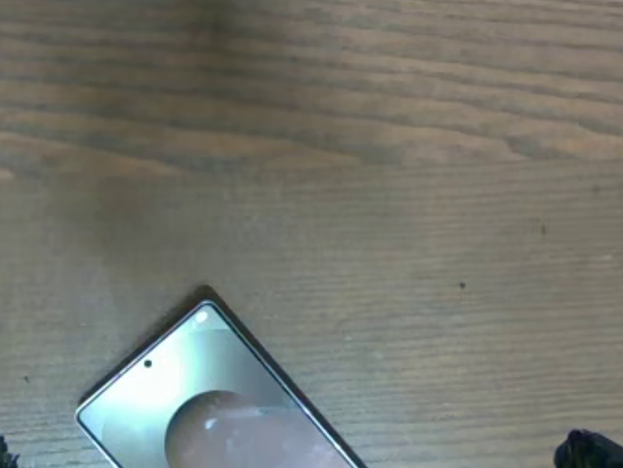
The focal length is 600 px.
The range from the camera to pixel <257, 221> is 280 millimetres.
Relative to the camera, pixel <15, 206> sits at a depth of 259 millimetres.
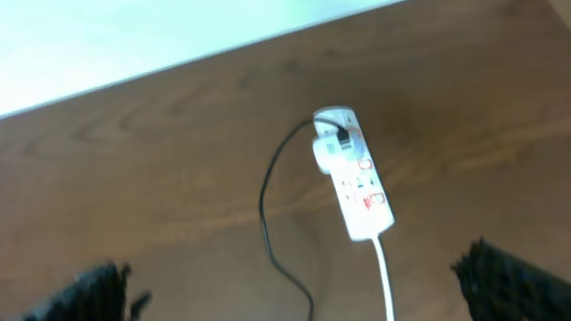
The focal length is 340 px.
The range from the camera to pixel <534, 190> is 480 millimetres.
Relative to the camera, pixel <420, 279> sits at a depth of 456 millimetres.
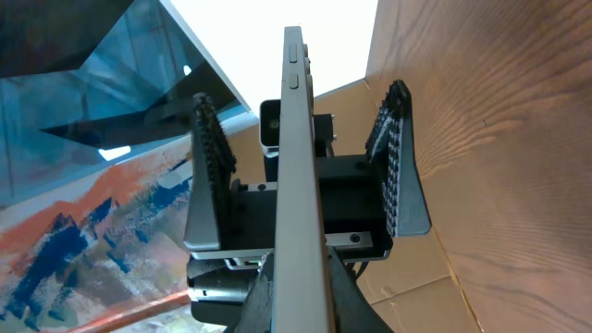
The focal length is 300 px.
The range from the camera to pixel <541, 194> is 348 millimetres.
Relative to the camera, pixel <399, 33> sits at a depth of 559 millimetres.
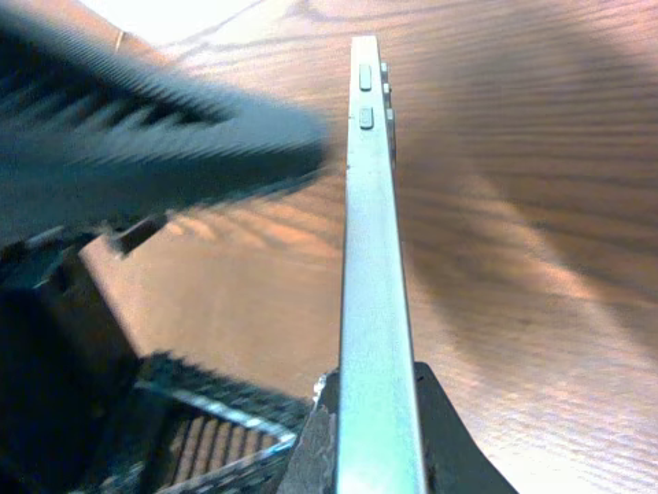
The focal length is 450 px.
The range from the camera to pixel <310, 61> is 407 millimetres.
Relative to the camera, pixel <580, 135> sits at a depth of 223 millimetres.
